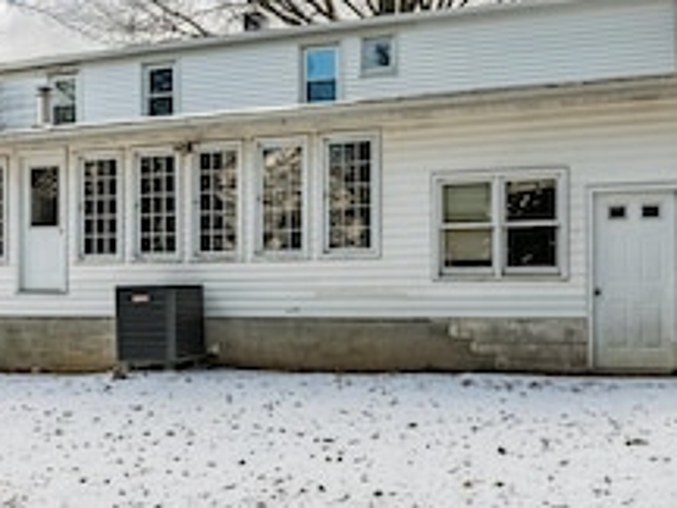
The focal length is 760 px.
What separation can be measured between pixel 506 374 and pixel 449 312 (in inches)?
41.5

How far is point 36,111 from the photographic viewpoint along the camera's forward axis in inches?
582

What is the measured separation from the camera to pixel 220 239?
1101cm

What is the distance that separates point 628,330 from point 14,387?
8056 mm

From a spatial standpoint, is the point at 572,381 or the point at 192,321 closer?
the point at 572,381

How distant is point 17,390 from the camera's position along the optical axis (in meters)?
10.2

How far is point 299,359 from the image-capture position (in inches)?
410

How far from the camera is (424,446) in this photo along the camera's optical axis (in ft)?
21.1

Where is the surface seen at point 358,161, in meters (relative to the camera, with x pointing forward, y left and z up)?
(10.26, -0.31, 1.28)

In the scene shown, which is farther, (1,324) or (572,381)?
(1,324)

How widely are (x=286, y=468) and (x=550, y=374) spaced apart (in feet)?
14.6

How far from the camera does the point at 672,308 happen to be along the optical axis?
349 inches

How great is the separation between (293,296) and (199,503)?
5.31 meters

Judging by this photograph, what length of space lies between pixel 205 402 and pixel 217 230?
10.2 feet

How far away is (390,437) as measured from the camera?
6817 mm

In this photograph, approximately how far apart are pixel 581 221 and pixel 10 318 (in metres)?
8.63

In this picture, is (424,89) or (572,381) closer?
(572,381)

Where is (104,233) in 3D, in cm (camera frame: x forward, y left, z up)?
(1161, 353, 34)

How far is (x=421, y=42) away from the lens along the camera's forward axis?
1228cm

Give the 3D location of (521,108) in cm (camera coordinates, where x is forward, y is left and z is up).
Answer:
(944, -235, 187)

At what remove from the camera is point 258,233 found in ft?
35.3
